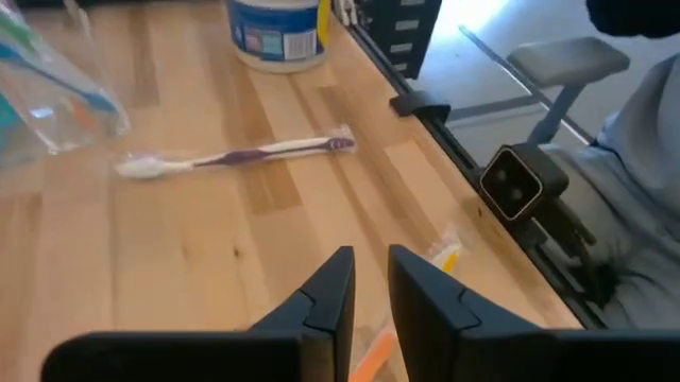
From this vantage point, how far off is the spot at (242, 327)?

~20.7 cm

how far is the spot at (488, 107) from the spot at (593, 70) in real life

~135.1 cm

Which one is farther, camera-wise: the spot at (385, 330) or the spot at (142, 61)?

the spot at (142, 61)

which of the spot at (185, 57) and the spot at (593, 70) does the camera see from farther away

the spot at (593, 70)

